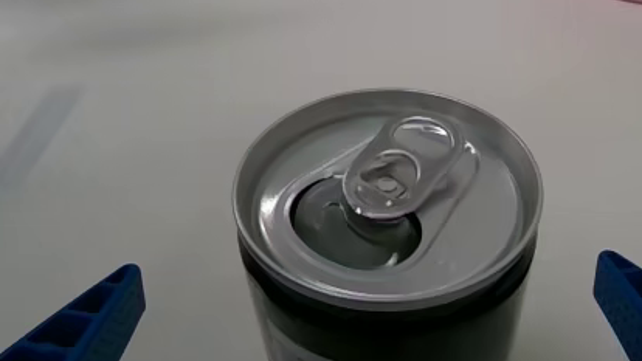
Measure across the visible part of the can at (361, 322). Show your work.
True span ≈ 4.6 cm
Edges: (253, 301), (510, 352)
Apparent span = √((510 − 253)² + (352 − 301)²) = 262 px
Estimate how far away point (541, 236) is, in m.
0.227
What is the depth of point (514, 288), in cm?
9.4
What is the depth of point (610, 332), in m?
0.193
